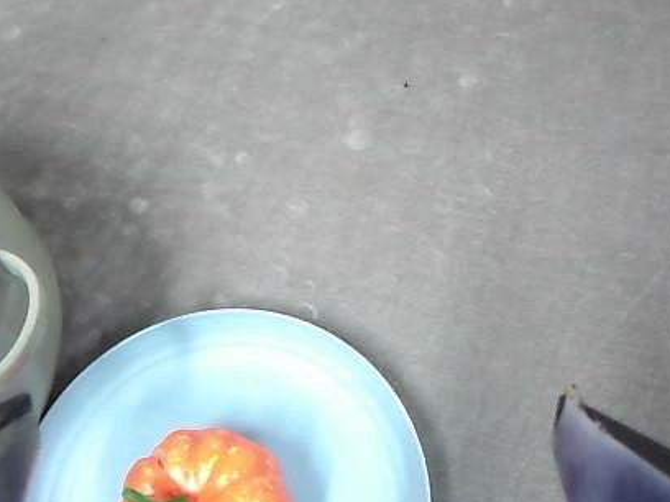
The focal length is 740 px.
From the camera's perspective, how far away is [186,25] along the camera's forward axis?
539mm

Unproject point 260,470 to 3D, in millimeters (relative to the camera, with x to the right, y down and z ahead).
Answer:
(-33, 96, 320)

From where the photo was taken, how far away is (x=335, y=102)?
49.7 cm

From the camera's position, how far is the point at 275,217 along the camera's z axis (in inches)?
17.80

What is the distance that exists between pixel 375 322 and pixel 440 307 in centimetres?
3.8

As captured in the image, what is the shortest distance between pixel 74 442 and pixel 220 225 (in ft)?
0.498

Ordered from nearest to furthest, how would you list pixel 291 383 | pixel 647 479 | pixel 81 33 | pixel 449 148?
pixel 647 479, pixel 291 383, pixel 449 148, pixel 81 33

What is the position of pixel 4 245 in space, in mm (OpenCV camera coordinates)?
(-145, -3, 319)

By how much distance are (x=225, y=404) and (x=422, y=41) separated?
0.944ft

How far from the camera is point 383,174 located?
465 millimetres

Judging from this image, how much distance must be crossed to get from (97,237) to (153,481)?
0.604 feet

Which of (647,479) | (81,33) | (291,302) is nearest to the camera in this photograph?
(647,479)

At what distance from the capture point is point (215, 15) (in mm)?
543

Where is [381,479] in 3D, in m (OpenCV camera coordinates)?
(0.023, 0.114, 0.365)

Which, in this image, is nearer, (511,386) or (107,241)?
(511,386)

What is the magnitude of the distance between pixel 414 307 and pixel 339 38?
21.5 cm

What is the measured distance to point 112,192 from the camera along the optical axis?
1.525ft

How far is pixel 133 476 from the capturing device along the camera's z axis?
319 mm

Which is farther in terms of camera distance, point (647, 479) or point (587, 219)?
point (587, 219)

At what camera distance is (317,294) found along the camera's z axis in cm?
42.5

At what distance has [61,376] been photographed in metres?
0.402

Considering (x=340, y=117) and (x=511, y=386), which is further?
(x=340, y=117)

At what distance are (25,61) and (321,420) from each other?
1.121 ft
